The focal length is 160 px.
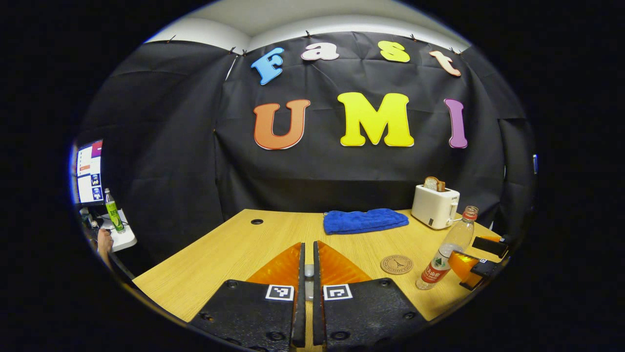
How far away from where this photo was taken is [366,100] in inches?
23.83

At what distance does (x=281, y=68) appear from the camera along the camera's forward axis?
2.343 ft

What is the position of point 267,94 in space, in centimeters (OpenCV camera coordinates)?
(-24.6, -54.3, 73.1)

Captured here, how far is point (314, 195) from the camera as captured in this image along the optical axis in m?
0.690

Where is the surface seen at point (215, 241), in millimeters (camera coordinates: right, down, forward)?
(-308, 226, 396)

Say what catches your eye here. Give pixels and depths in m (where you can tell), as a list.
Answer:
- folded blue towel [365, 220]: 0.539 m
- green bottle [113, 211]
- monitor [89, 171]
- white toaster [434, 205]: 0.430 m
- round cork coaster [396, 264]: 0.288 m
- teapot lid [309, 270]

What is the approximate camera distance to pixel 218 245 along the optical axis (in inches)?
14.96

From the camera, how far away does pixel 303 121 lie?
0.684 meters

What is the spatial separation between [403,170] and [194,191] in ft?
3.352

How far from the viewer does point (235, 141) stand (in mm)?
742

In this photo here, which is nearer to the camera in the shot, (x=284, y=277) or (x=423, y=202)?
(x=284, y=277)

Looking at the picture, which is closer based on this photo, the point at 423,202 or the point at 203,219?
the point at 423,202

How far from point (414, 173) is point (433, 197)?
6.97 inches

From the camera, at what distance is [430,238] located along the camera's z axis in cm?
37.7

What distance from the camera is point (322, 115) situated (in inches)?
26.09

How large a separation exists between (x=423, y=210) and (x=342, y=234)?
13.82 inches

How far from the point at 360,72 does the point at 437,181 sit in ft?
2.270

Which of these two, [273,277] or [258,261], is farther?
[258,261]
